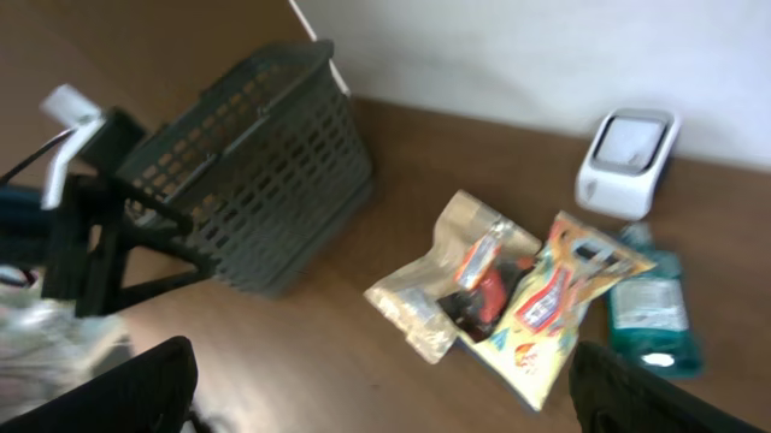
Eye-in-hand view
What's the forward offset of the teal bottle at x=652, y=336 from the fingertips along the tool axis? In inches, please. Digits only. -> 9.3
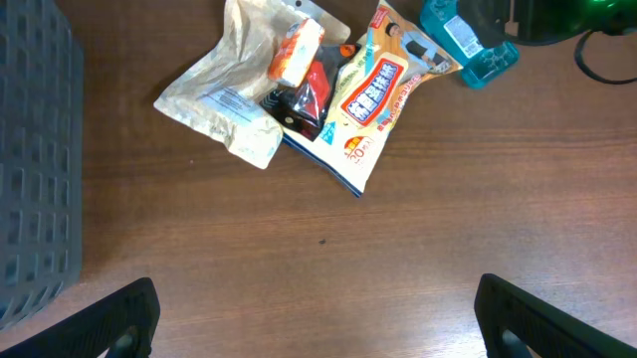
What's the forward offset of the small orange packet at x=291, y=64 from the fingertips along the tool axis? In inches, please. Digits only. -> 12.2
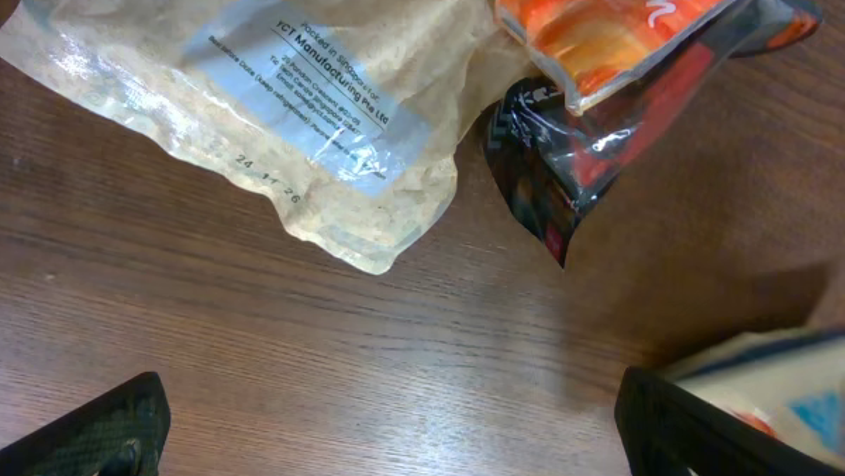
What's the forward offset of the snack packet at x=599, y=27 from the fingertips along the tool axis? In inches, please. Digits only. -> 3.2
